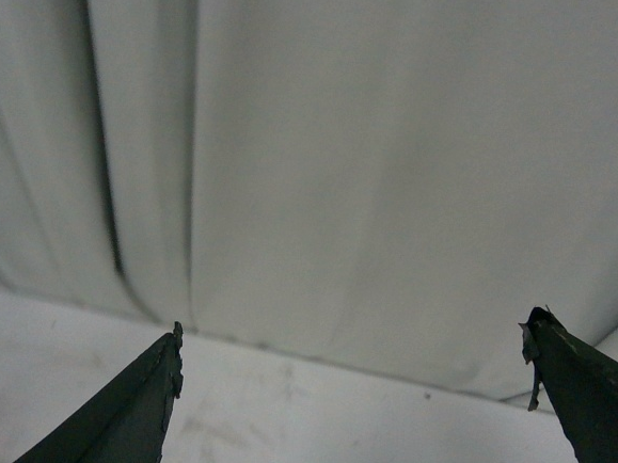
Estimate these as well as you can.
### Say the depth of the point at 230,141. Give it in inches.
About 11 inches

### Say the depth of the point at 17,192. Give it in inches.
About 14 inches

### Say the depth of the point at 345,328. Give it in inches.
About 15 inches

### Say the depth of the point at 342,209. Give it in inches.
About 12 inches

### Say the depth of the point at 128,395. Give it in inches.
About 3 inches

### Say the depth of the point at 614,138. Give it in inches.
About 9 inches

